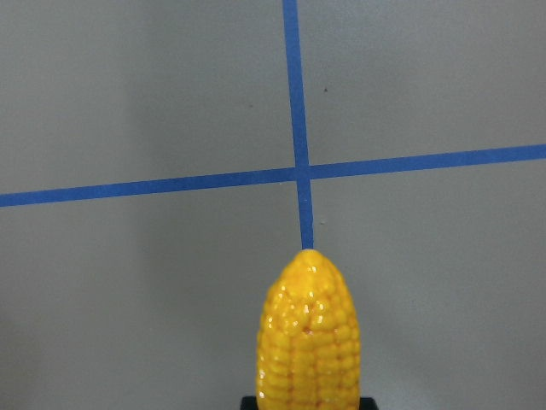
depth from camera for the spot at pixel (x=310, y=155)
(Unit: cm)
28.7 cm
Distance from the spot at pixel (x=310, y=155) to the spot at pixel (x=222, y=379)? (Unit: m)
0.193 m
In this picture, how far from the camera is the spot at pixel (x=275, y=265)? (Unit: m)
0.301 m
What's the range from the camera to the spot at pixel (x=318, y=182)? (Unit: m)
0.289 m
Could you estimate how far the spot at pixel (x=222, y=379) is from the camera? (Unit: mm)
318 mm
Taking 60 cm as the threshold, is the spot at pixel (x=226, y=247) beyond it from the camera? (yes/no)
No
